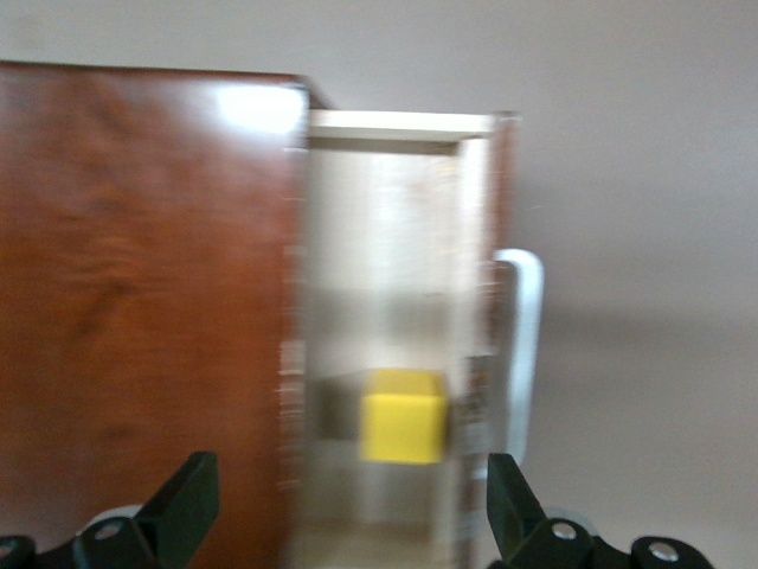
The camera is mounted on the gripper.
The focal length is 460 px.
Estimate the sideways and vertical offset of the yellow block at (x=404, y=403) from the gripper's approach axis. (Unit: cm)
Right by 2.5 cm; down by 2.7 cm
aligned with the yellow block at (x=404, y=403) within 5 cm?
Yep
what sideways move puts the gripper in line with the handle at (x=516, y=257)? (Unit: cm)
Right by 11.3 cm
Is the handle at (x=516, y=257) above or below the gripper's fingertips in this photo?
Above
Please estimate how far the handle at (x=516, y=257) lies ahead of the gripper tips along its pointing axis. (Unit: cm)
Approximately 19.4 cm
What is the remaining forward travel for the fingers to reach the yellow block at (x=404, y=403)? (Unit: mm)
Approximately 143 mm
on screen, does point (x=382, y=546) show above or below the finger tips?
Below
